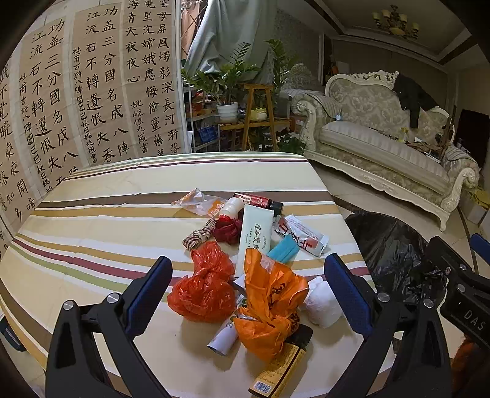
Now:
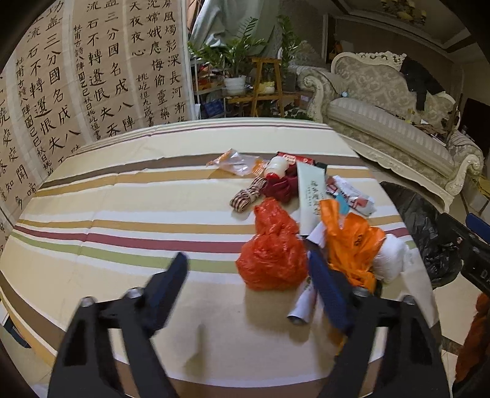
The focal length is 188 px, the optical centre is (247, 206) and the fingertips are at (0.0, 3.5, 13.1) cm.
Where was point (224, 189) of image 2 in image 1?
[184, 228]
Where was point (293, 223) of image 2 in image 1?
[228, 266]
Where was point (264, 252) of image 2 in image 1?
[185, 292]
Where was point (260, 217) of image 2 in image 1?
[195, 260]
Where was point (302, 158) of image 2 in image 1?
[258, 198]
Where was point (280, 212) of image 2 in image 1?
[218, 254]
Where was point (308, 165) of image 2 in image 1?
[257, 208]
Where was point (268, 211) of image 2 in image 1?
[204, 254]
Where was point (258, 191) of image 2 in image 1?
[208, 233]
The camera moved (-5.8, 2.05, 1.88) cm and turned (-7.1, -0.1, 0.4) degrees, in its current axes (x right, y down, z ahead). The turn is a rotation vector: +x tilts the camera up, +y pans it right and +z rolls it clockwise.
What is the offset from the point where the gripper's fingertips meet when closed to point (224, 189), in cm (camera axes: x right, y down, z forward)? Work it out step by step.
Match in image 1: (184, 228)
Lens distortion: too large to triangulate
Estimated depth: about 22.7 cm
Right of the camera = (x - centre x) * depth / focal length = (224 - 247) * 22.7 / 188 = -2.8 cm
Down from the camera = (y - centre y) * depth / focal length = (189 - 206) * 22.7 / 188 = -2.1 cm
Offset = (right, down, depth) - fingertips = (-2.8, -2.1, 22.7) - (0.0, 3.5, 13.1) = (-2.8, -5.6, 9.6) cm
Between the fingers? no
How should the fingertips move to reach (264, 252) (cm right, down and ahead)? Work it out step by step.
Match in image 1: (185, 292)
Lens distortion: too large to triangulate
Estimated depth: about 11.8 cm
Right of the camera = (x - centre x) * depth / focal length = (264 - 247) * 11.8 / 188 = 1.1 cm
Down from the camera = (y - centre y) * depth / focal length = (252 - 206) * 11.8 / 188 = 2.9 cm
Offset = (right, down, depth) - fingertips = (1.1, 2.9, 11.8) - (0.0, 3.5, 13.1) = (1.1, -0.6, -1.3) cm
Between the fingers? yes
